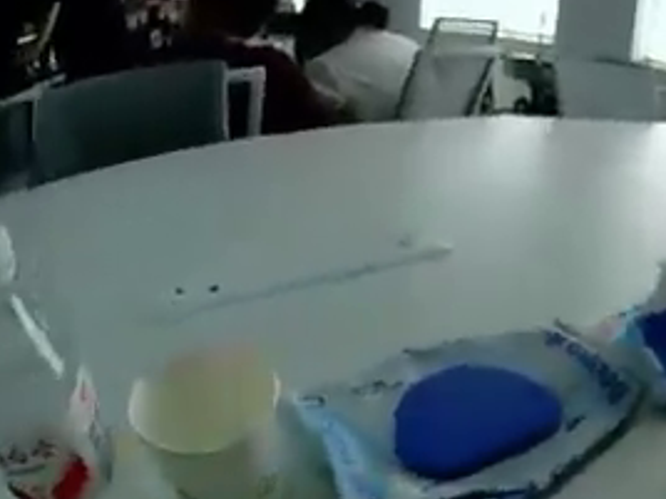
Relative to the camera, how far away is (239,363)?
0.848 ft

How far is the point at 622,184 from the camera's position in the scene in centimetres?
62.1

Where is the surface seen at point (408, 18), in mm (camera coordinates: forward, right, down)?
(4089, 508, -1937)

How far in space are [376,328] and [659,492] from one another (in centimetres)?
23.5

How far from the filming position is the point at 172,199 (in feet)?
2.39

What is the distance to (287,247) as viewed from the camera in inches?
21.33

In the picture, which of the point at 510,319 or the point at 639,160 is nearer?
the point at 510,319

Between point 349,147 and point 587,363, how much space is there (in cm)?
60.3

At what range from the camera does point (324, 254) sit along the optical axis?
1.698ft

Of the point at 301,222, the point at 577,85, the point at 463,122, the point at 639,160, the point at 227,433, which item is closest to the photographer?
the point at 227,433

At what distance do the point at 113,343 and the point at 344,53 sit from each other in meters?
1.21

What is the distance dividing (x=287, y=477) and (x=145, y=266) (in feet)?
1.12

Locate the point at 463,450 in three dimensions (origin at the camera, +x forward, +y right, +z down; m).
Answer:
(0.261, 0.067, 0.108)

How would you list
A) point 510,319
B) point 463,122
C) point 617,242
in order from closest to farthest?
point 510,319
point 617,242
point 463,122

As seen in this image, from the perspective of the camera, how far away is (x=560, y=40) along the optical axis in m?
2.67

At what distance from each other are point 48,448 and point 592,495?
0.878ft

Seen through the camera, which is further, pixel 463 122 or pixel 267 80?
pixel 267 80

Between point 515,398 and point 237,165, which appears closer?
point 515,398

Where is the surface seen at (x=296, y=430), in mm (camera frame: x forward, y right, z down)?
(313, -26, 110)

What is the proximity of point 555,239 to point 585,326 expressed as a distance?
15.6 centimetres

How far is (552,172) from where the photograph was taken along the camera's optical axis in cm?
67.2

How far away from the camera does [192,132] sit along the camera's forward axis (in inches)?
44.29

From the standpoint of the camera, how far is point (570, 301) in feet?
1.29
